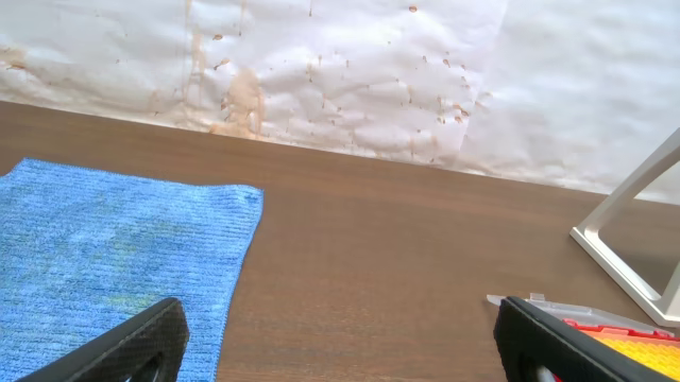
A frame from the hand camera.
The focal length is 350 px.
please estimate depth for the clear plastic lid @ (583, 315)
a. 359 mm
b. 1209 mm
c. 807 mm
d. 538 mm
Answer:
a. 359 mm
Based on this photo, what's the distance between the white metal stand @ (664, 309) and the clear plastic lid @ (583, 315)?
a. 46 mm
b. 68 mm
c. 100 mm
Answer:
c. 100 mm
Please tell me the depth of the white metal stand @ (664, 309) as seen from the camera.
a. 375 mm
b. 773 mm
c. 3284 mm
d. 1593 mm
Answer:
a. 375 mm
